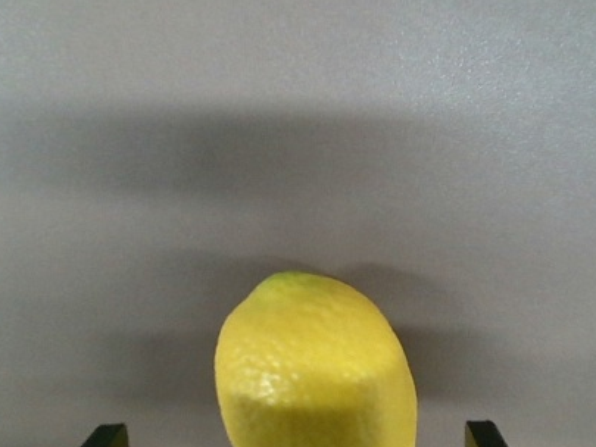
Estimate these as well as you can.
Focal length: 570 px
Of the surface at [28, 346] and the surface at [452, 260], the one with the larger depth is the surface at [28, 346].
The estimated depth of the surface at [545, 358] from the camera is 18.4 cm.
Looking through the camera, the surface at [405, 425] is about 16.5 cm away.
Along the camera's viewing axis, the surface at [348, 119] is 18.3 cm out.
The actual distance between the surface at [452, 260] and the surface at [28, 346] is close to 15.5 cm.
The estimated depth of the surface at [398, 44] from the camera is 17.7 cm.
The surface at [398, 44] lies at a distance from the surface at [545, 358] of about 11.4 cm.
The vector from the surface at [524, 375] to the surface at [405, 425] has a length of 5.0 cm.
